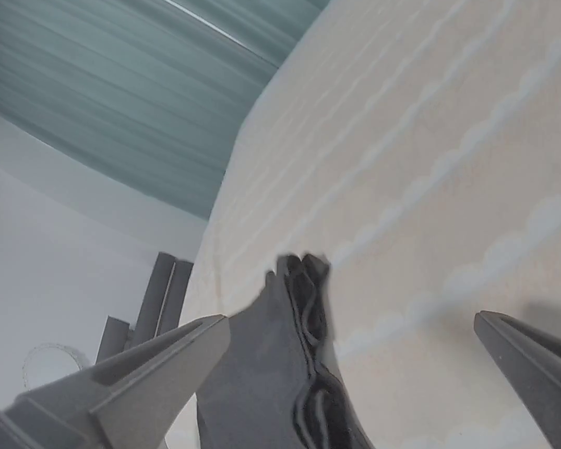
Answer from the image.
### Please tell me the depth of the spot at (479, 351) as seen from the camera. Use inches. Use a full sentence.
The picture puts the spot at (479, 351) at a depth of 4.0 inches.

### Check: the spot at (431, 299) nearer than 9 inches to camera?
Yes

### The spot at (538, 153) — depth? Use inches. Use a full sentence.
The spot at (538, 153) appears at a camera distance of 3.7 inches.

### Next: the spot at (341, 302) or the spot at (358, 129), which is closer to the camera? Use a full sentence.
Depth-wise, of the spot at (341, 302) and the spot at (358, 129), the nearer is the spot at (341, 302).

